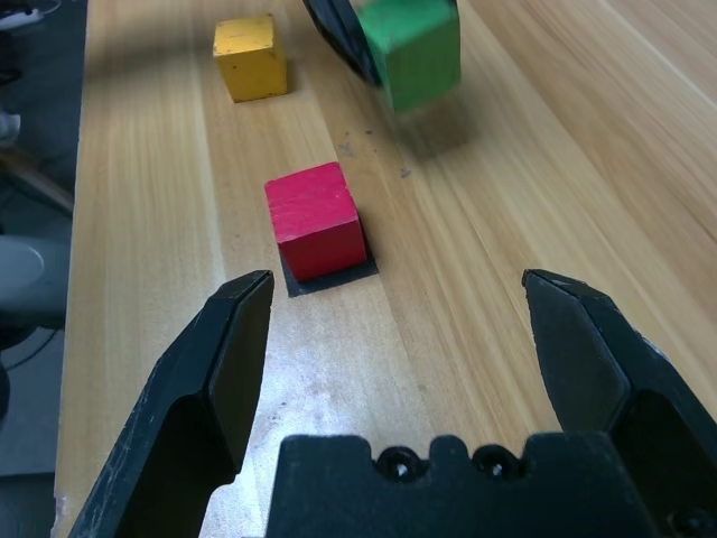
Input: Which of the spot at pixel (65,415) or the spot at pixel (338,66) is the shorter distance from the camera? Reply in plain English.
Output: The spot at pixel (65,415), I think.
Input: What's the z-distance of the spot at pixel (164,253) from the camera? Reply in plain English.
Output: Approximately 0.246m.
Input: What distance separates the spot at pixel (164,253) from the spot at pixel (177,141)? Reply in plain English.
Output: It's about 0.093m.
